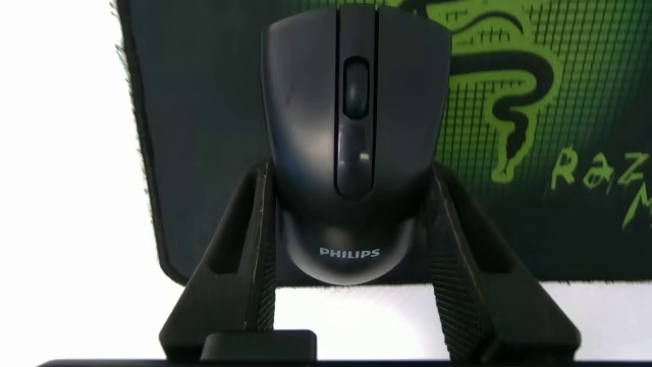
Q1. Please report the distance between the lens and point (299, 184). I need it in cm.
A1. 10.3 centimeters

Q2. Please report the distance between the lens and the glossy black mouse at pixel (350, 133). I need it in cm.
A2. 9.5 centimeters

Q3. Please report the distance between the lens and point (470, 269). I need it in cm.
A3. 7.8 centimeters

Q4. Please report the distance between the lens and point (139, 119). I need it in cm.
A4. 13.8 centimeters

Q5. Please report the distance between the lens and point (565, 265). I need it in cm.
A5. 16.3 centimeters

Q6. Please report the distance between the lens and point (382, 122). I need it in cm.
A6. 9.6 centimeters

